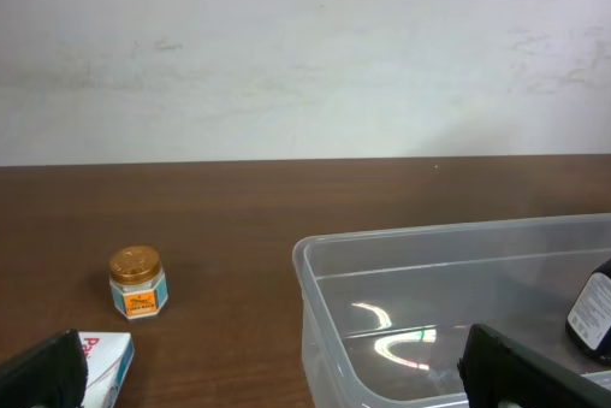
In this image, the small jar at column 138, row 279 sits on the gripper's left.
Measured against the claw, the container at column 401, row 285 lies right.
To be level with the small jar at column 138, row 279, the gripper must still advance 7.0 inches.
